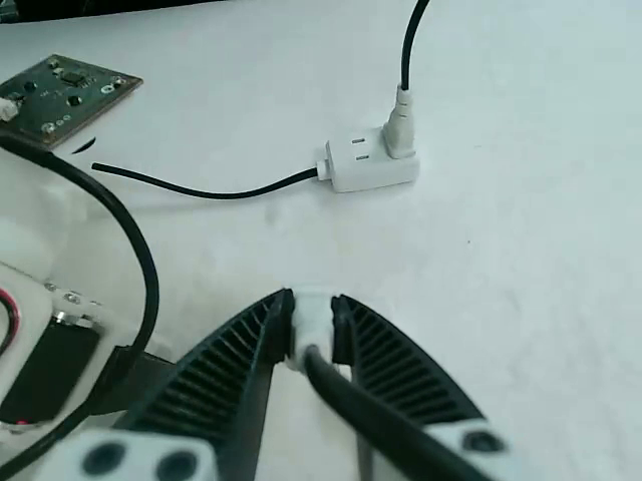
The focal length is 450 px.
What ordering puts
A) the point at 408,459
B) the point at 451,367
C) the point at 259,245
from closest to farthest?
the point at 408,459, the point at 451,367, the point at 259,245

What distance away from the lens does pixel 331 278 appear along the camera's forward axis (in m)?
0.239

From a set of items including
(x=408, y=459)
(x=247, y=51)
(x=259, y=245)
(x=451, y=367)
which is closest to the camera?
(x=408, y=459)

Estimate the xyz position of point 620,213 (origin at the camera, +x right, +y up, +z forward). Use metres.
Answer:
(0.155, 0.011, 0.233)

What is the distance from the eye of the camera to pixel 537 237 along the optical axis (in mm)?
233

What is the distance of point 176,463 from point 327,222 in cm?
19.0

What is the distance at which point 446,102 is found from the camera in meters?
0.278

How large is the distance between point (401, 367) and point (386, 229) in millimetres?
154

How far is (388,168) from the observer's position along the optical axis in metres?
0.245

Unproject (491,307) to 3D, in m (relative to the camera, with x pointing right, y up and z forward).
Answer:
(0.085, -0.035, 0.221)

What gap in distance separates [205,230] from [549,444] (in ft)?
0.653

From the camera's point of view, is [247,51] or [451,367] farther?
[247,51]

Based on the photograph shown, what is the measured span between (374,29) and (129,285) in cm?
23.0

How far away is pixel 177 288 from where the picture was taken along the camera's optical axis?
0.820ft

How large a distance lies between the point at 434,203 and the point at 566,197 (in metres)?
0.067

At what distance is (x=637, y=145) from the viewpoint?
0.814ft

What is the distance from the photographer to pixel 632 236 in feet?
0.745

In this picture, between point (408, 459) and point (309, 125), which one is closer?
point (408, 459)

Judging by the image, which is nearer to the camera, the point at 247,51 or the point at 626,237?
the point at 626,237

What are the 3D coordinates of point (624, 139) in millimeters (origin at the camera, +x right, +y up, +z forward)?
(170, 52, 251)

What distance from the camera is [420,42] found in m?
0.302

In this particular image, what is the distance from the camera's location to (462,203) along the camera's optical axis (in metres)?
0.248

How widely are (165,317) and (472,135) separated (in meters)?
0.201
